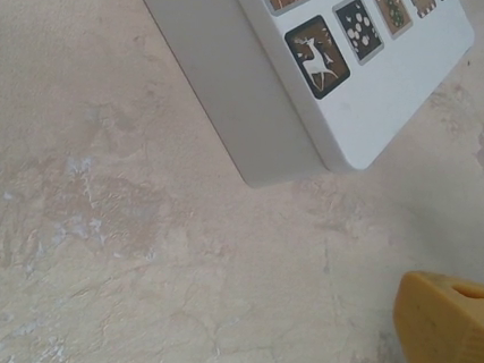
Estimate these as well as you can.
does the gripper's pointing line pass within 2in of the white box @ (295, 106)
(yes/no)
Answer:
No.
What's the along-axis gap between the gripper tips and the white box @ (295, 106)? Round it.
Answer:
The fingertips would draw even with the white box @ (295, 106) after a forward move of 6in.
